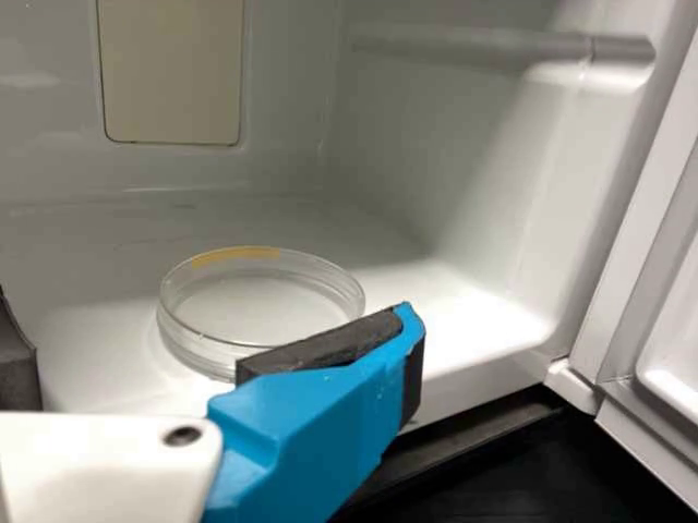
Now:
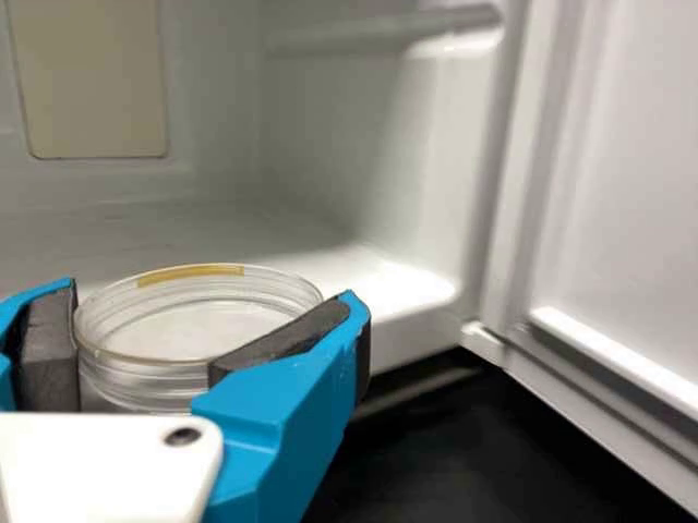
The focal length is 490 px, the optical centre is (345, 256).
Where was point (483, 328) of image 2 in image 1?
[571, 369]
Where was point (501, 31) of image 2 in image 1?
[651, 70]
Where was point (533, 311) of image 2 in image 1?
[645, 370]
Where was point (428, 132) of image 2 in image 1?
[541, 163]
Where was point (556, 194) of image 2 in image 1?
[693, 255]
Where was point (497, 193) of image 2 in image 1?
[613, 237]
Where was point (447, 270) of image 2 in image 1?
[542, 308]
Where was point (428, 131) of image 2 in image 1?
[542, 162]
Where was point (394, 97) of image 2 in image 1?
[503, 119]
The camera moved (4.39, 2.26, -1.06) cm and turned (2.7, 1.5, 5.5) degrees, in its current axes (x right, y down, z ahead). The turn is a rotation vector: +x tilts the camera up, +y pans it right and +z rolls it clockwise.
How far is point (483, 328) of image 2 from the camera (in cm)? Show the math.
Same point in image 1: (571, 369)
Lens distortion: small
Corrected for the turn = (571, 369) rotated by (-2.7, -1.5, -5.5) degrees = (569, 370)
Shift in x = 569 - 483 = 86 px
Pixels from centre = 569 - 345 = 224 px
Depth = (focal length * move right - pixels from centre * move ahead) / shift = (490 * 4.39 - 224 * (-1.06)) / 86 = (2151.1 - (-237.44)) / 86 = 2388.54 / 86 = 27.8 cm
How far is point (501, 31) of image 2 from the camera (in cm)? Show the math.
Same point in image 1: (651, 70)
Lens distortion: small
Corrected for the turn = (651, 70) rotated by (-2.7, -1.5, -5.5) degrees = (611, 72)
Shift in x = 611 - 501 = 110 px
Pixels from centre = 611 - 345 = 266 px
Depth = (focal length * move right - pixels from centre * move ahead) / shift = (490 * 4.39 - 266 * (-1.06)) / 110 = (2151.1 - (-281.96)) / 110 = 2433.06 / 110 = 22.1 cm
